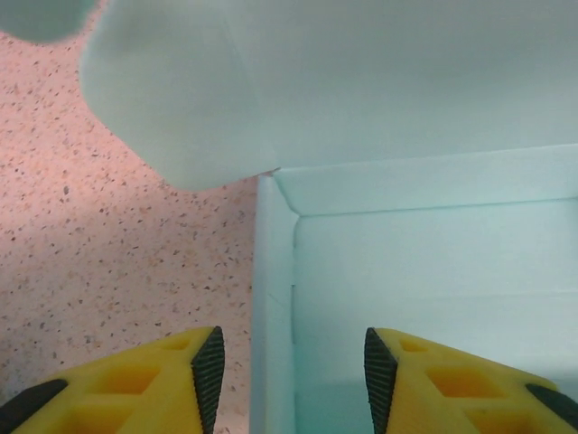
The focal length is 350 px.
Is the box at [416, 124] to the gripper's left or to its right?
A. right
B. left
A
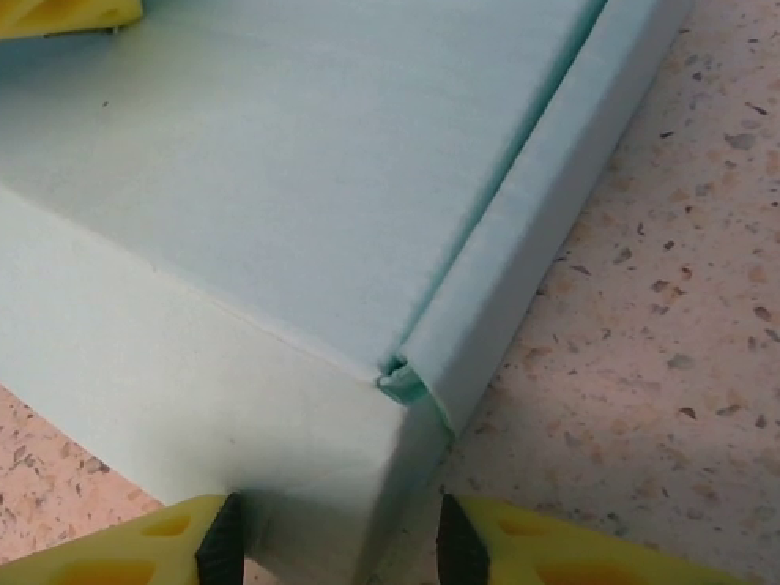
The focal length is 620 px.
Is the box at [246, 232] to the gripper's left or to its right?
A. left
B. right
A
